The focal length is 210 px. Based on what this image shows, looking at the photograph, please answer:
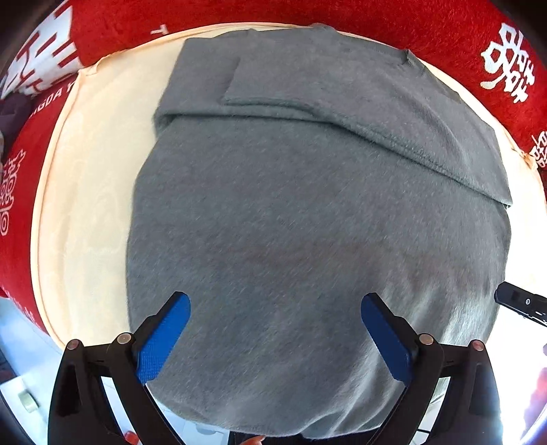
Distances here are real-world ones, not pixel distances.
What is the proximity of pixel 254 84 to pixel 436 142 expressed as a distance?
213 mm

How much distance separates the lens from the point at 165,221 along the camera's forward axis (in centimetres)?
18.0

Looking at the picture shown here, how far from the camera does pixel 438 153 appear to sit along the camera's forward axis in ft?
0.56

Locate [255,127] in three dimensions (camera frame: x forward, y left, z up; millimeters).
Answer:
(191, 17, 103)

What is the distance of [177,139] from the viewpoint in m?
0.19

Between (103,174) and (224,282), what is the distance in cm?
19.0

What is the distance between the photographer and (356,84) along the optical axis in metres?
0.18

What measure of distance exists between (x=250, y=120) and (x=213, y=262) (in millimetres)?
142

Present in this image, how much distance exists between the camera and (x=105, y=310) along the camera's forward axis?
0.525 feet

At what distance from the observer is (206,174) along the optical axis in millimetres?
185

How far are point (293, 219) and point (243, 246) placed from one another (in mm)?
48

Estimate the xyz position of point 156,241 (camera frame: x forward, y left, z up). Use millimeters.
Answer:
(176, 110, -9)

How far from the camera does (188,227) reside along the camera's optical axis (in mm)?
179

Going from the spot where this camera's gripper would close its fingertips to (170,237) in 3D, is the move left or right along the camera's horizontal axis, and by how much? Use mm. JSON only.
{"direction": "left", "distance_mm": 94}

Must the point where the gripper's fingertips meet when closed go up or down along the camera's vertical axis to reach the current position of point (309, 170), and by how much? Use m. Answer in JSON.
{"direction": "up", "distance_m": 0.091}

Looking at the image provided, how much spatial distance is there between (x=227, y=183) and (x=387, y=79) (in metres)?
0.24

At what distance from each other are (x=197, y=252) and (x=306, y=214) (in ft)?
0.33

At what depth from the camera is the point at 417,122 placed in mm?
175

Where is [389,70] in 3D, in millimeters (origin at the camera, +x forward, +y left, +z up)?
(193, -160, 222)

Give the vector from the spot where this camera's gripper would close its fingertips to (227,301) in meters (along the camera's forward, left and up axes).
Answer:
(0.040, 0.039, -0.025)

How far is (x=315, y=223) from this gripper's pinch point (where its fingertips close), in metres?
0.07

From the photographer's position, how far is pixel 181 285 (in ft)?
0.56
